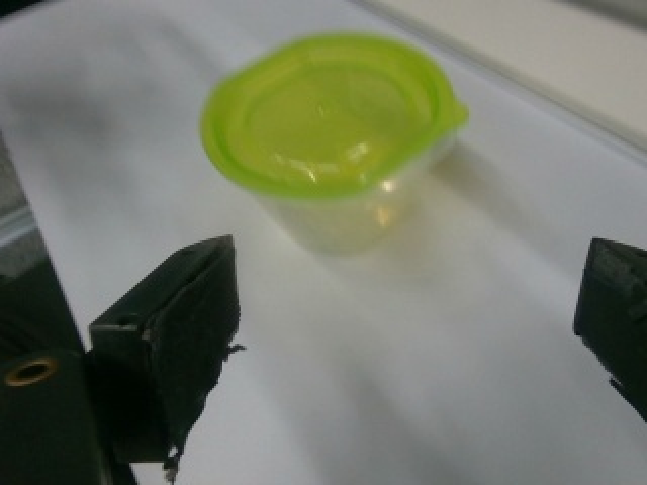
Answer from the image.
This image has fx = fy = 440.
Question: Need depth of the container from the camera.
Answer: 0.195 meters or so.

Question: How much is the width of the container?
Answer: The container: about 0.099 meters.

